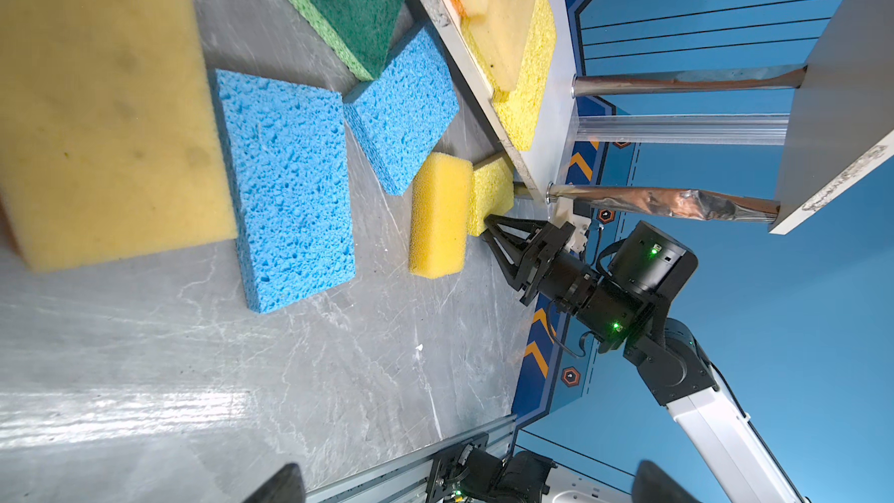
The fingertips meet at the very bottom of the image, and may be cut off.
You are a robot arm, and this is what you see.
If the hand keeps moving straight where it points, how far until the fingertips are level with the thicker yellow sponge near x=112, y=162? Round it. Don't use digits.
Eight centimetres
Where do I need to move, side to side and up and down, to be pointing at the thicker yellow sponge near x=112, y=162? Round it. Don't use digits.
Fourteen centimetres left, seven centimetres up
In the wrist cam view, is the bright sponge near x=282, y=128 up or down from where the gripper points, and by how much? Round it. Don't use digits.
Eight centimetres up
What lateral correction lines the TCP up with the dark green sponge near x=353, y=20? Round it. Don't use digits.
Seven centimetres left
Is the bright sponge near x=282, y=128 leftward or rightward of the gripper?
Left
How far into the scene is the bright sponge near x=282, y=128, counting from the camera? Round it. Don't use digits.
Nineteen centimetres
